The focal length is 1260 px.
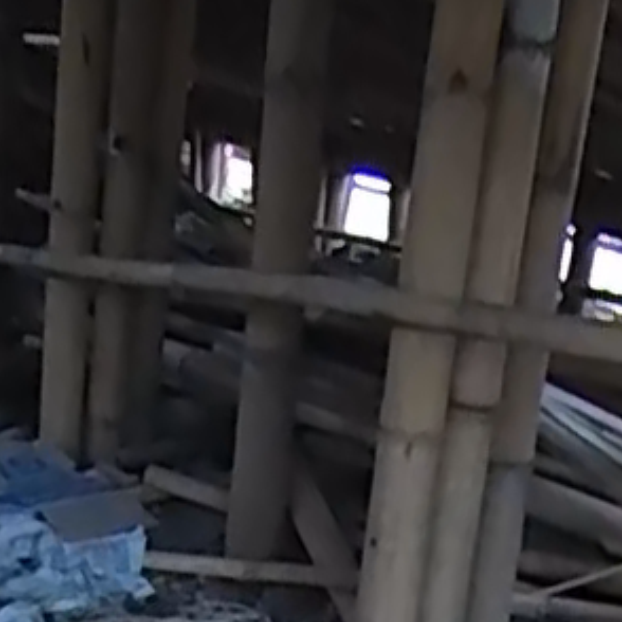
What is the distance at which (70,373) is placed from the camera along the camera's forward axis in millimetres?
2319

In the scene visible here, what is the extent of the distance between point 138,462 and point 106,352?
213 millimetres

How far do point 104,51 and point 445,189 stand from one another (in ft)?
2.965

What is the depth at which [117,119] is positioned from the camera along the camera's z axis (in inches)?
85.62

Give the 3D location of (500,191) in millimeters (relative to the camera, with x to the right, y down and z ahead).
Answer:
(230, -144, 1561)

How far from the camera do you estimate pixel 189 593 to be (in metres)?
1.934

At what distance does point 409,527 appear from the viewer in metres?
1.615

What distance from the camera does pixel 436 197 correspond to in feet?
5.066

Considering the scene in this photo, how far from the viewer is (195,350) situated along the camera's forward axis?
227.3 centimetres

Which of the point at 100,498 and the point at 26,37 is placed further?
the point at 26,37

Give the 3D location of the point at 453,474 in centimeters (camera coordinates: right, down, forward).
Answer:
(18.2, 21.0, 160.5)

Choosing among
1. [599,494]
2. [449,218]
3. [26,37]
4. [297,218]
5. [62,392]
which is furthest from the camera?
[26,37]

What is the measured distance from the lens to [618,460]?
5.976 feet

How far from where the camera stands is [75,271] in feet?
7.084

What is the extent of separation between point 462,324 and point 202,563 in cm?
78.9

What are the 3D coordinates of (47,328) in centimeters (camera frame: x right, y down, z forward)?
(-48.4, 3.3, 229.5)

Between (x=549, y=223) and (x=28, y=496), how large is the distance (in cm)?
96.1

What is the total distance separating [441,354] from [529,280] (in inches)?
6.94

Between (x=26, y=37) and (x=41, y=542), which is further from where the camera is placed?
(x=26, y=37)

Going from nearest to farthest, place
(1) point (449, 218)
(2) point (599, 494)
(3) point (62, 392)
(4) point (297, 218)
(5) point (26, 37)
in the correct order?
(1) point (449, 218) → (2) point (599, 494) → (4) point (297, 218) → (3) point (62, 392) → (5) point (26, 37)

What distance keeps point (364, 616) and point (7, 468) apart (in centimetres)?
71.7

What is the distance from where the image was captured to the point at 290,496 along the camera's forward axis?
2.062m

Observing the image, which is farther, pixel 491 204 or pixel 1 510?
pixel 1 510
